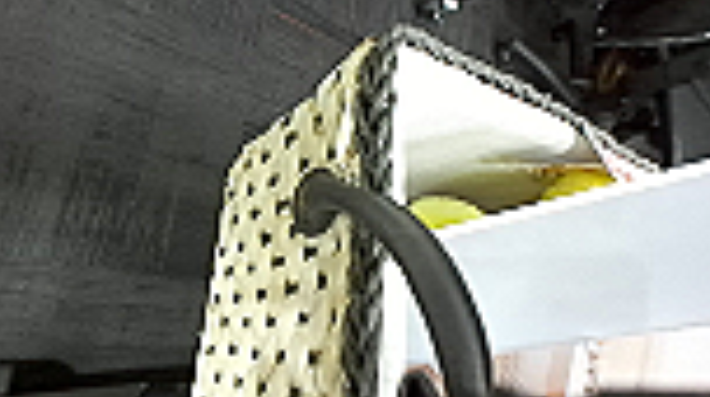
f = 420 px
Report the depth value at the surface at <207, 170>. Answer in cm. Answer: 78.6
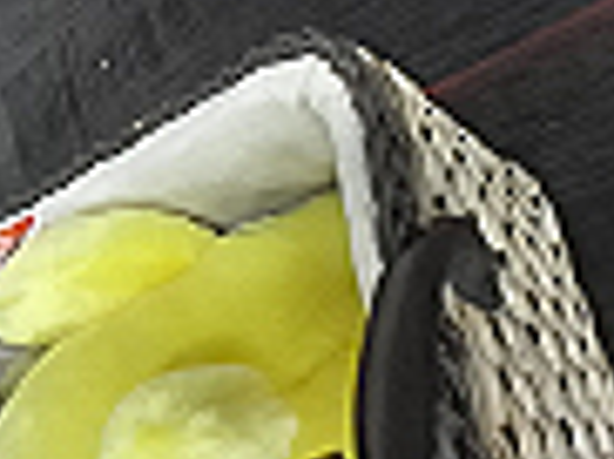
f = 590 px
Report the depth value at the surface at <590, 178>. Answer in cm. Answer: 54.6
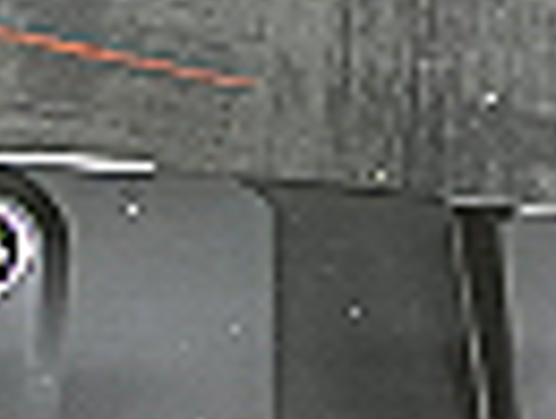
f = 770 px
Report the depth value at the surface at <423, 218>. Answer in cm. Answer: 59.9
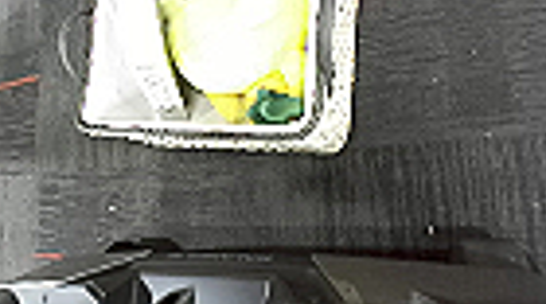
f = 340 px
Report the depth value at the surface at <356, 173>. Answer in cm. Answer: 52.5
